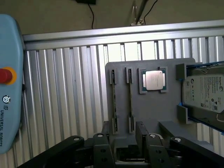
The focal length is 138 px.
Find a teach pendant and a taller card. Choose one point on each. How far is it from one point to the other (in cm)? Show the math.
Teach pendant: at (6, 87), depth ≈ 28.4 cm
Taller card: at (114, 101), depth ≈ 31.2 cm
Offset in the image plane ≈ 22.7 cm
Depth offset = 31.2 - 28.4 = 2.8 cm
Straight-line distance = √(offset in the image plane² + depth offset²) = √(22.7² + 2.8²) = 22.9 cm
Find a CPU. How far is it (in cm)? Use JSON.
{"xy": [152, 80], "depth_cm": 30.5}
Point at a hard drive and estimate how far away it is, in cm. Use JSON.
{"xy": [205, 92], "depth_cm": 23.7}
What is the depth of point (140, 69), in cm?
30.7
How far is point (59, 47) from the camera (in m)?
0.325
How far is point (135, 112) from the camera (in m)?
0.321
